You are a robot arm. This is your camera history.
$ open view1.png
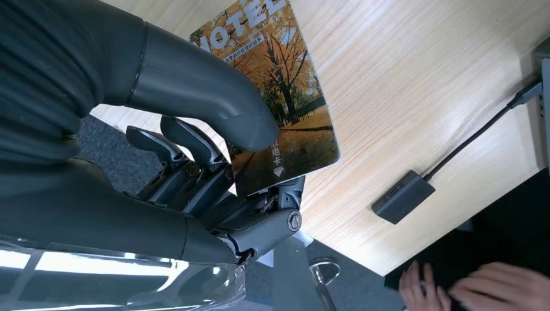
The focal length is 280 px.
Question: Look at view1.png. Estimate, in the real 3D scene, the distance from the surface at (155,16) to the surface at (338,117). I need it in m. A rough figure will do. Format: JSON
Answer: {"value_m": 0.17}

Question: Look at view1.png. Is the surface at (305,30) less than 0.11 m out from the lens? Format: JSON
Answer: {"value": false}

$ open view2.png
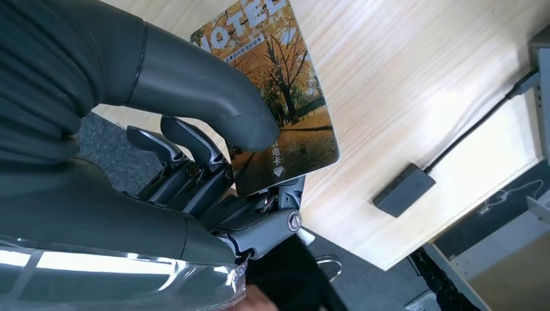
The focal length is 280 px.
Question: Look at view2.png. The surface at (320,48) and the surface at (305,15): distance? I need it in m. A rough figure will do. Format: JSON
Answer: {"value_m": 0.03}

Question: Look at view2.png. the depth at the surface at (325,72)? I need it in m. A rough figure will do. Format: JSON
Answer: {"value_m": 0.25}

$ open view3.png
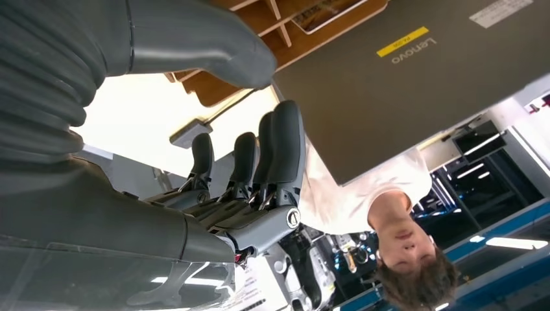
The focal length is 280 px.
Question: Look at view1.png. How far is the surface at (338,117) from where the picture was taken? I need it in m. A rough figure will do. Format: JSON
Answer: {"value_m": 0.27}

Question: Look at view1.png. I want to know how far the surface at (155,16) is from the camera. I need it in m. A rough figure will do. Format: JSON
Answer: {"value_m": 0.20}

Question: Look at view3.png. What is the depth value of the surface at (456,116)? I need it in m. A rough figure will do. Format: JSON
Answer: {"value_m": 0.31}

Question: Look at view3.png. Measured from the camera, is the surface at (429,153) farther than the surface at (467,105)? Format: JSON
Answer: {"value": true}

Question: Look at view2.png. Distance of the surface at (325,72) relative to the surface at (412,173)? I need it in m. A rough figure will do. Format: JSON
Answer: {"value_m": 0.18}

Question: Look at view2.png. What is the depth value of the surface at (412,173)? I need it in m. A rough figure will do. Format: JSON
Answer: {"value_m": 0.34}

